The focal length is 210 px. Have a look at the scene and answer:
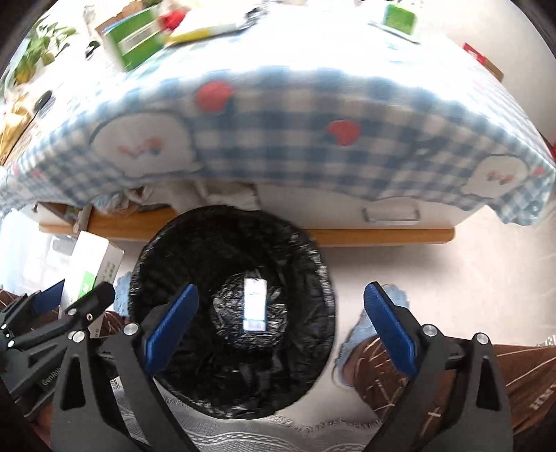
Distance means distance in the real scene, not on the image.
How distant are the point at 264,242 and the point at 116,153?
22.7cm

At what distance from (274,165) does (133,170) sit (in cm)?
13.3

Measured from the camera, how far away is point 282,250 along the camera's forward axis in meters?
0.30

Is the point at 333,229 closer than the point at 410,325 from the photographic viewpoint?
No

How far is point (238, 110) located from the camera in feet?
0.36

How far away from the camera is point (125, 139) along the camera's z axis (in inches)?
4.70

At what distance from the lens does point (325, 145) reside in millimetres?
134

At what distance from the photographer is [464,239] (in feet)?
1.74

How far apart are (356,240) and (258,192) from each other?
0.20m

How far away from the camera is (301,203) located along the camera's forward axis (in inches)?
11.23

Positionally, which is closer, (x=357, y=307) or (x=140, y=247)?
(x=357, y=307)

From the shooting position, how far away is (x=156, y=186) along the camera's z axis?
33.5cm

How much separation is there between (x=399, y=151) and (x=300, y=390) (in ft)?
0.84

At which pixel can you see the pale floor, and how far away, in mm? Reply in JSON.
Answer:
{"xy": [382, 264], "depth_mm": 511}

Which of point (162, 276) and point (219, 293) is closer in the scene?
point (162, 276)

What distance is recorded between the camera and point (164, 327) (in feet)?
0.23

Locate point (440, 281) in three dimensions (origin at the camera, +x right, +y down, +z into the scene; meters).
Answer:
(0.454, 0.158, 0.483)

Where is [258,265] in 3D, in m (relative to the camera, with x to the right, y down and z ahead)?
(-0.045, 0.070, 0.376)
